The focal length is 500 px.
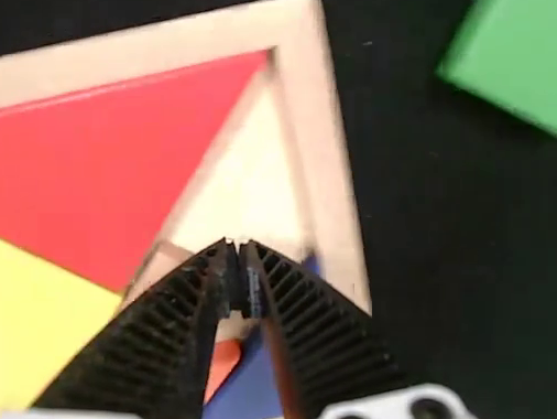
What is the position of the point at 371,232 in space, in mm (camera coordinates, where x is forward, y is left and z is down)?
(139, -26, 6)

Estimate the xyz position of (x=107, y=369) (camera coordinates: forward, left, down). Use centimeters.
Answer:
(8.8, 2.9, 2.8)

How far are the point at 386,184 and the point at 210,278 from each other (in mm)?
54

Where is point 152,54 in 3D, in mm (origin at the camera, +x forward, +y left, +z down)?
(108, 28, -34)

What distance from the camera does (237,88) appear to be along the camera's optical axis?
0.113 metres

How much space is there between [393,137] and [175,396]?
0.267ft

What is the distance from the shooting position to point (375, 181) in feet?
0.438

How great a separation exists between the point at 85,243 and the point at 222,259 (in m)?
0.034

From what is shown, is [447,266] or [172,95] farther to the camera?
[447,266]

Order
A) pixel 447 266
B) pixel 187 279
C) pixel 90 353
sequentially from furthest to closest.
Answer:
pixel 447 266
pixel 187 279
pixel 90 353

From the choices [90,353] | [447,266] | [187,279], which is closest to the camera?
[90,353]

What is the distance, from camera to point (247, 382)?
14.7 cm

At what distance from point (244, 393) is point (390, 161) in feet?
0.258

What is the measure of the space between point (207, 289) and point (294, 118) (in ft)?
0.145

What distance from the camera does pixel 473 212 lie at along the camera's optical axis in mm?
141

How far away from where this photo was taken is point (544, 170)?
0.139m

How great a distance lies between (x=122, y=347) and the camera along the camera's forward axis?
0.307ft

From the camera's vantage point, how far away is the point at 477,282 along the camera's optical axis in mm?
151

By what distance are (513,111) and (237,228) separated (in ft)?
0.258

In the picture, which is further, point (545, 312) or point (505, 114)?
point (545, 312)

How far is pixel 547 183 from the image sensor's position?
14.1cm

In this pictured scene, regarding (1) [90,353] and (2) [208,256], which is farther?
(2) [208,256]

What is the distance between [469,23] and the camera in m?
0.116
